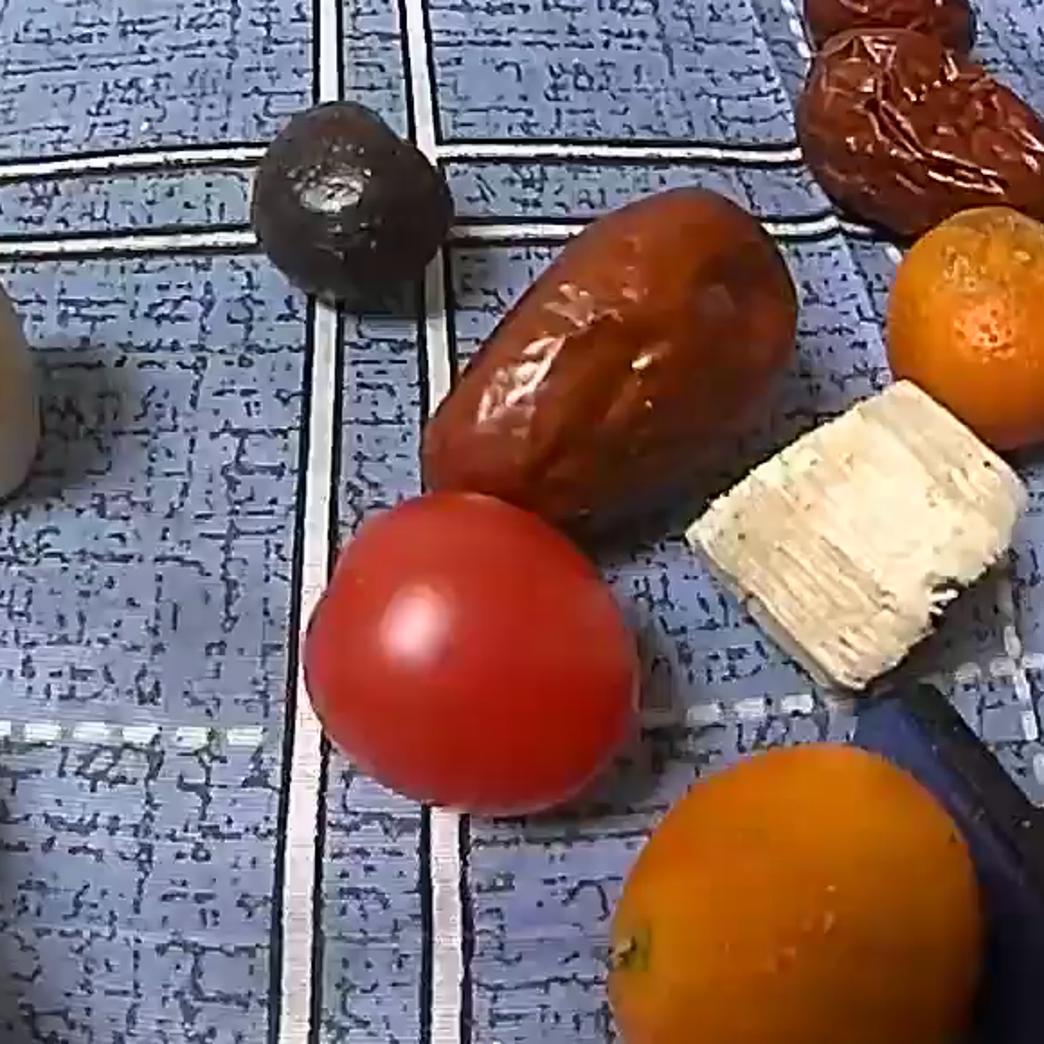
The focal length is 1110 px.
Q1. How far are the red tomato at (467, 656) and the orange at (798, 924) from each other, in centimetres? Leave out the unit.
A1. 3.6

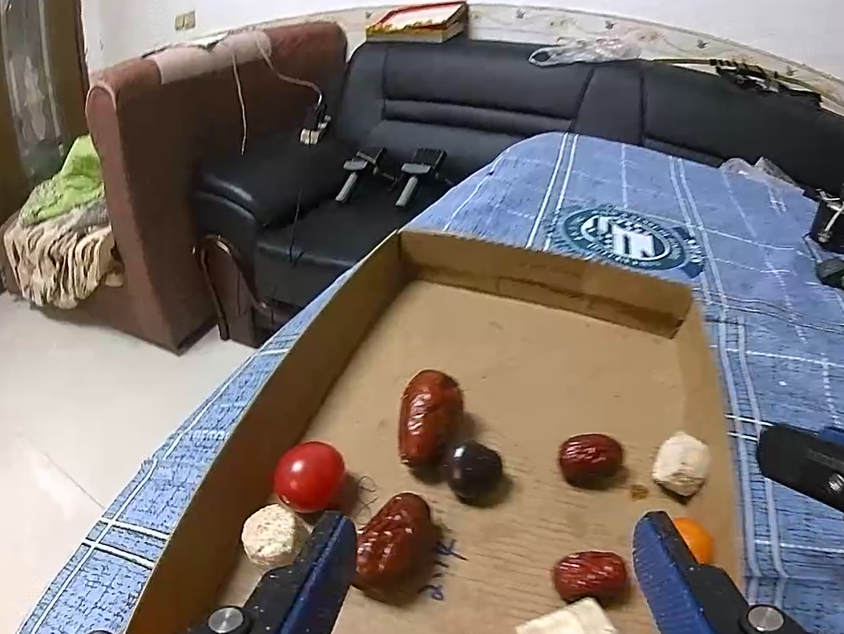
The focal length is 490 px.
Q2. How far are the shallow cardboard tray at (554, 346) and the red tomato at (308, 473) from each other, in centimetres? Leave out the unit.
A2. 16.5

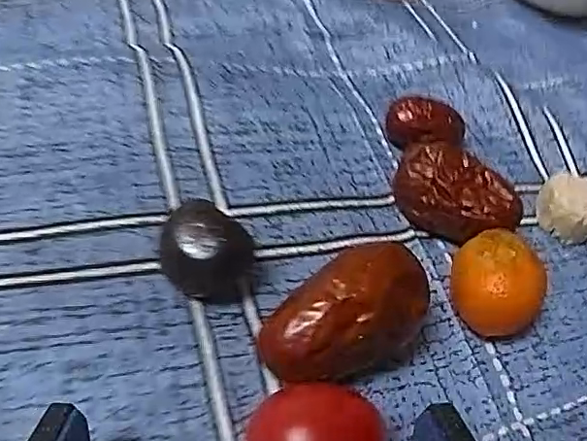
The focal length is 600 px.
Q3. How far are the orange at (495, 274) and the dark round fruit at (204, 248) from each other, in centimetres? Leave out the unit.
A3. 8.0

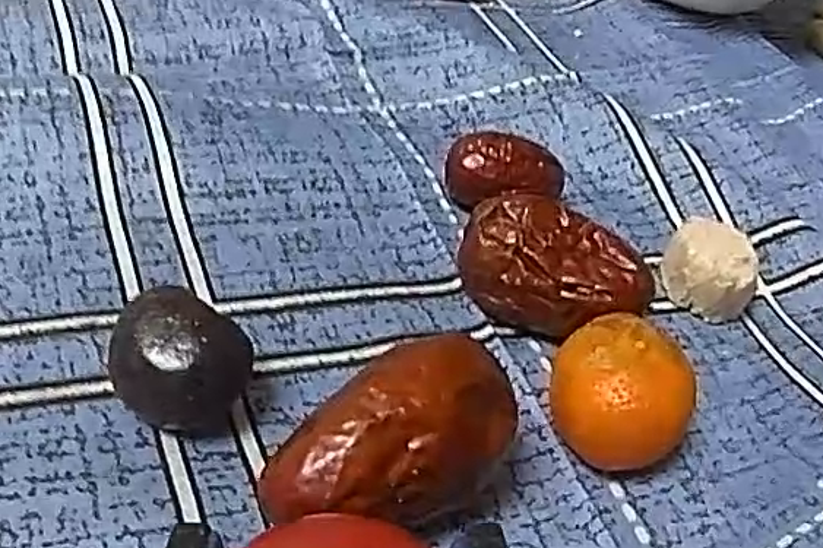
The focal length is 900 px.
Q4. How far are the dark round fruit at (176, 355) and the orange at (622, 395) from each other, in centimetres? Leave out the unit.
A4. 8.2

